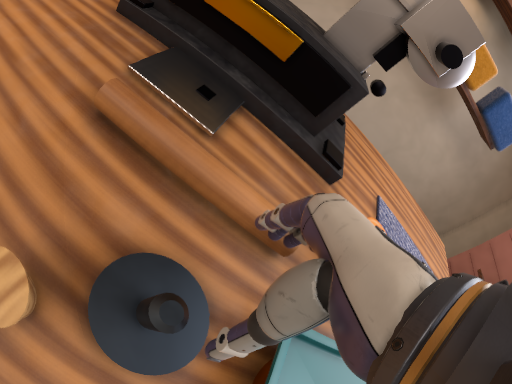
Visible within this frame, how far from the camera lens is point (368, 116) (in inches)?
82.19

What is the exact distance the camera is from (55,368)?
11.4 centimetres

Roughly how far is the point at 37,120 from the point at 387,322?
337mm

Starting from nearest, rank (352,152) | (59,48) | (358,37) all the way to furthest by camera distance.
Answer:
(59,48) < (358,37) < (352,152)

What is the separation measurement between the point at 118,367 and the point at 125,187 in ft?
0.585

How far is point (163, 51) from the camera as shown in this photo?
350mm

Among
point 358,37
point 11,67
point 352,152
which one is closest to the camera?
point 11,67

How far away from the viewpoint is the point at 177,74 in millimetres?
344

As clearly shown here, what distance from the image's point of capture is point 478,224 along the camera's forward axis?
2172mm

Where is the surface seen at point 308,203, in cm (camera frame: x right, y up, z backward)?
(3.0, -0.7, -13.8)

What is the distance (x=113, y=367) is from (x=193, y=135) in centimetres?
29.2

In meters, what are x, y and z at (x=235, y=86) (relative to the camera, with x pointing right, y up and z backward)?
(-0.036, 0.185, -0.402)

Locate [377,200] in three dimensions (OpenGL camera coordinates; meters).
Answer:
(0.324, -0.023, -0.598)

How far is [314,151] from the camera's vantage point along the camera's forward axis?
440 mm

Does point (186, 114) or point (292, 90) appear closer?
point (186, 114)

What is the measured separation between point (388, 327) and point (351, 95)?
1.320 ft

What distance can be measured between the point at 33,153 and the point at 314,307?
0.283 metres

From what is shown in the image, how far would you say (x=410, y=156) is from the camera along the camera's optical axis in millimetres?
2174

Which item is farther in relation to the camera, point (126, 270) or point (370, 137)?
point (370, 137)

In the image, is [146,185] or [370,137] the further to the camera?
[370,137]

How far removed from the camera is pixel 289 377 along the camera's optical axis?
0.207 metres

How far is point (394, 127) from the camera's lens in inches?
80.84

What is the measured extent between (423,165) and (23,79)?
2878mm
